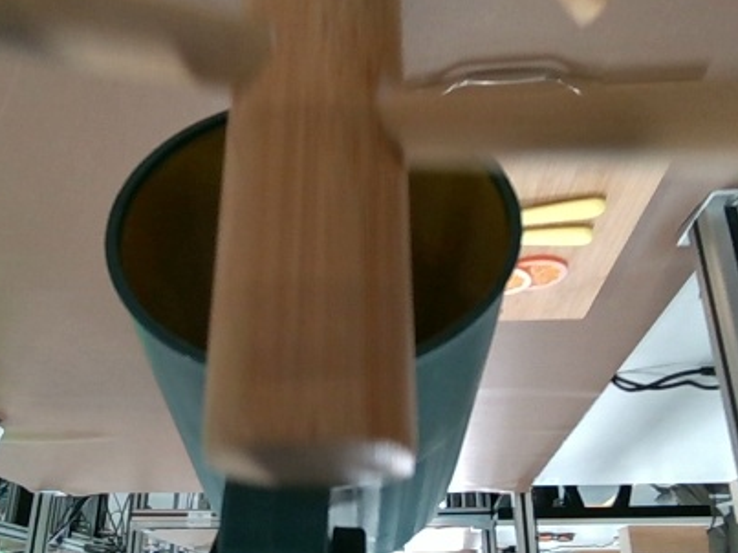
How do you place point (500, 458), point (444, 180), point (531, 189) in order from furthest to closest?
1. point (500, 458)
2. point (531, 189)
3. point (444, 180)

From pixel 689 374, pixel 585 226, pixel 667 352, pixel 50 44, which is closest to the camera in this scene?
pixel 50 44

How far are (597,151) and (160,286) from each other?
3.84 inches

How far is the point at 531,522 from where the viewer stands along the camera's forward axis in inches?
72.32

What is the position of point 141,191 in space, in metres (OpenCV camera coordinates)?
(-0.047, -0.017, 0.146)

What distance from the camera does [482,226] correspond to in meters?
0.15

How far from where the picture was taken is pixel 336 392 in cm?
7.4

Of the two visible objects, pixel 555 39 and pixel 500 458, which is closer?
pixel 555 39

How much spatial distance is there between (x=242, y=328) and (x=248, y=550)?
4.6cm

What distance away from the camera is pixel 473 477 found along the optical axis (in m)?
1.52

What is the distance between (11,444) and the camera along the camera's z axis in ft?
4.09

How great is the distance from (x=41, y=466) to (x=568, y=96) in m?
1.55

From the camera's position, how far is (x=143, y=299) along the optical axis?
0.14m

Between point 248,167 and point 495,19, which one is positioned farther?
point 495,19

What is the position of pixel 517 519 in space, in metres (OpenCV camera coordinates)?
(0.389, 0.638, 1.844)

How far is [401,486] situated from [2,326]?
74.6cm

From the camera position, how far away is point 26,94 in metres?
0.45

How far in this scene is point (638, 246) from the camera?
626mm

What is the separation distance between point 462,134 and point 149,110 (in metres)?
0.41

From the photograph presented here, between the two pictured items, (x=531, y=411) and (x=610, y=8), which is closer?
(x=610, y=8)

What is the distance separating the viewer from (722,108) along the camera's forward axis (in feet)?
0.26

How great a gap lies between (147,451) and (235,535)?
50.86 inches

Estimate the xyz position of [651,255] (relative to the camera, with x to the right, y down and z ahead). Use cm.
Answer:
(24.9, -1.8, 64.1)
